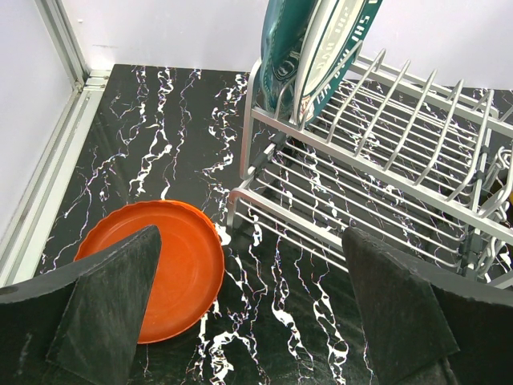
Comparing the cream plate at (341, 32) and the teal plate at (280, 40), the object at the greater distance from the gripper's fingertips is the cream plate.
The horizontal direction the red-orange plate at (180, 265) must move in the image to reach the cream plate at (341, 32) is right.
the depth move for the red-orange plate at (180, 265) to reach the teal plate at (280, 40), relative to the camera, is closer
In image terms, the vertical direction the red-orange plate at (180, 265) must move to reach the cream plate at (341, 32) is up.
